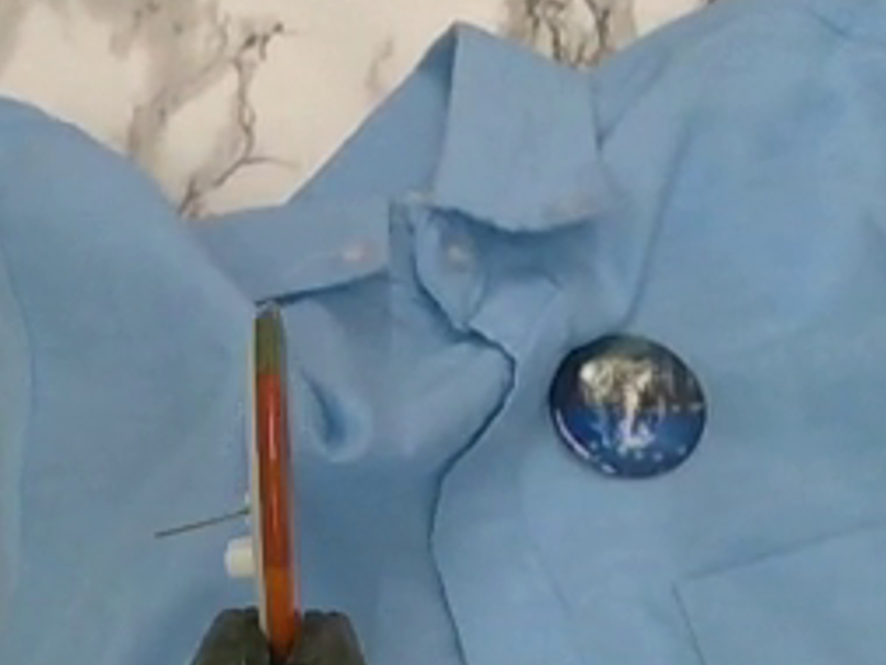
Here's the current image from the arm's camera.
Looking at the gripper camera image, is the small round dark blue pin narrower than 3 cm?
A) Yes B) No
Answer: B)
Determine whether the small round dark blue pin must move left or right to become horizontally centred in the image.
A) left B) right
Answer: A)
